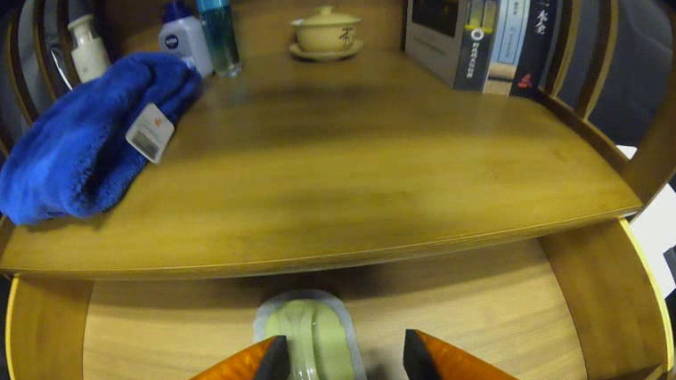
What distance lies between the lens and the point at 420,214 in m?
0.144

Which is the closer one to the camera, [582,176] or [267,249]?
[267,249]

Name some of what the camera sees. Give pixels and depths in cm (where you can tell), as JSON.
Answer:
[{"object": "open drawer", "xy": [478, 312], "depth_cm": 21.3}, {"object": "sealed packet", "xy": [314, 367]}]

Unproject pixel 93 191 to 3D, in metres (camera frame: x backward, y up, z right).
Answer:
(-0.135, 0.006, -0.152)

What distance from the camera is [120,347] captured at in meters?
0.181

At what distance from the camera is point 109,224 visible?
0.488 ft

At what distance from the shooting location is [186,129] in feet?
0.753

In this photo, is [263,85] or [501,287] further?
[263,85]

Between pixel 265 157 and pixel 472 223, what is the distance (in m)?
0.132

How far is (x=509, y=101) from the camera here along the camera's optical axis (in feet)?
0.841

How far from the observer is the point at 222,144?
0.667 ft

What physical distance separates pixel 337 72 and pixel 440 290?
11.06 inches

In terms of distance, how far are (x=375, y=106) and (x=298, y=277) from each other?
181mm

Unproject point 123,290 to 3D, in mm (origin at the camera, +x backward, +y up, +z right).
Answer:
(-231, -113, -231)

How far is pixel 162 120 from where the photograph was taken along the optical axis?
207 millimetres

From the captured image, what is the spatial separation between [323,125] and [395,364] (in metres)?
0.217

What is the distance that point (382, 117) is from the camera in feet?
0.719

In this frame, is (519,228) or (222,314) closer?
(519,228)
